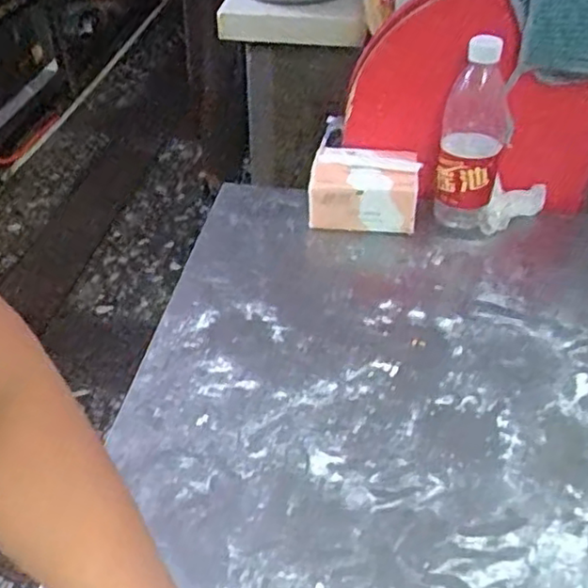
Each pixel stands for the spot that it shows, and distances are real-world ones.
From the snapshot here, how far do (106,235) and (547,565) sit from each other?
5.652 feet

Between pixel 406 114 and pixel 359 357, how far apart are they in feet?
2.06

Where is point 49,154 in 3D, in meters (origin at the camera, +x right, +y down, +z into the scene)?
(-0.908, -0.517, 2.498)

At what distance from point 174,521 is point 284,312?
0.24 metres

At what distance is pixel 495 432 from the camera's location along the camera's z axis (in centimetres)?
56.7

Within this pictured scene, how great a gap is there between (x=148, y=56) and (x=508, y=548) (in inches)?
97.22

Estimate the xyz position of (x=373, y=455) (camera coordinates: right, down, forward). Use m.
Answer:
(0.065, 0.133, 0.550)

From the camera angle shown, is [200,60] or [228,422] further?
[200,60]

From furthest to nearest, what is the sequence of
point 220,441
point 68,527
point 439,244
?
point 439,244
point 220,441
point 68,527

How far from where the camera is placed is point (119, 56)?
2.66 meters

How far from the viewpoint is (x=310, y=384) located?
1.987 ft

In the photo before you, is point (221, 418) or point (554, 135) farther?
point (554, 135)

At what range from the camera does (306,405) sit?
590mm

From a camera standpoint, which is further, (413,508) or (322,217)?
(322,217)

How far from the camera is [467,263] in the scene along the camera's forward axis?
2.420ft

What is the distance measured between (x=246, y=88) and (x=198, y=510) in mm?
1103

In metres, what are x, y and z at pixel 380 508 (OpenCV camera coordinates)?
(0.067, 0.165, 0.515)

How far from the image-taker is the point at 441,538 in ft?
1.63

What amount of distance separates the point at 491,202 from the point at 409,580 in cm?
44.7

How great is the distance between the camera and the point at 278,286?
0.71 meters

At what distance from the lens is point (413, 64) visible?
981 mm

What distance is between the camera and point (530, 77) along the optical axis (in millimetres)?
742

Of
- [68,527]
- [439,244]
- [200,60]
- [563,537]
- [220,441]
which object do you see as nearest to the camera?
[68,527]
